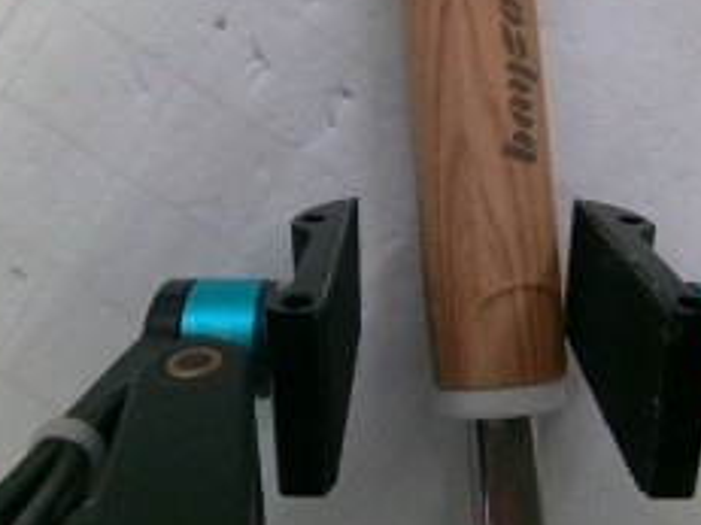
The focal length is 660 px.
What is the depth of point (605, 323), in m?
0.082
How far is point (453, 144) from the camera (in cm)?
8.5
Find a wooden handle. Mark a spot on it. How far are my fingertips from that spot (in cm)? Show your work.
Where the fingertips would meet: pixel (460, 268), depth ≈ 11.4 cm
Wooden handle: pixel (490, 256), depth ≈ 8.3 cm
Ahead = object depth − fingertip depth = 8.3 − 11.4 = -3.1 cm
Right of the fingertips ≈ 0.1 cm
Down from the fingertips ≈ -0.4 cm
Distance = √(ahead² + right² + down²) = √((-3.1)² + 0.1² + (-0.4)²) = 3.1 cm
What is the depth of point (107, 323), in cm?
11.1
